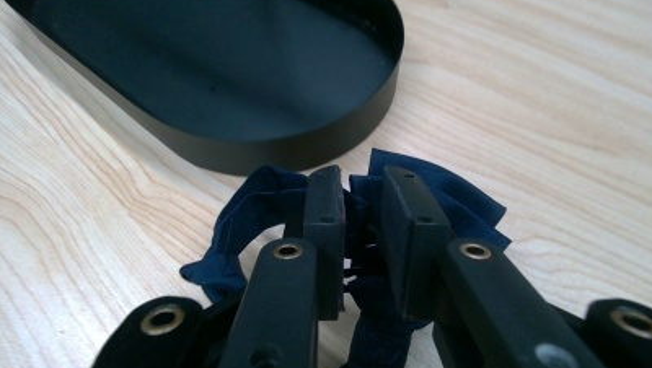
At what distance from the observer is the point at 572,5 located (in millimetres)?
248

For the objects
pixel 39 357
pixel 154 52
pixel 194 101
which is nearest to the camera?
pixel 39 357

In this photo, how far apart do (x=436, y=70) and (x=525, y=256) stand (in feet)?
0.40

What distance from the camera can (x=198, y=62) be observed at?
22.4 cm

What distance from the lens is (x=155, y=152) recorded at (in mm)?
190

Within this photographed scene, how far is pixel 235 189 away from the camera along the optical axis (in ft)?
0.58

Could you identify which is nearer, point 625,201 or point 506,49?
point 625,201

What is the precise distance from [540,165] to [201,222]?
0.17 meters

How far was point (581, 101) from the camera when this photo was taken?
20.0 cm

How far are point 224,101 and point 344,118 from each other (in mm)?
84

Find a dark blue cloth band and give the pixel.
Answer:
(248,209)

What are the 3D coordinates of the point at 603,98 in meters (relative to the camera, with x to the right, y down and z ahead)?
(0.161, -0.050, 0.201)

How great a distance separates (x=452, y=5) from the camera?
251 mm

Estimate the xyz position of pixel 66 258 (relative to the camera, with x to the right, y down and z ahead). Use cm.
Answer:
(-11.7, 3.3, 16.0)

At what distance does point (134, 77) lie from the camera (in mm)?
219

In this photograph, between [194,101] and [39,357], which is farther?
[194,101]

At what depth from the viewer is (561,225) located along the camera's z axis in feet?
0.53

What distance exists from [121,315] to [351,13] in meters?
0.22
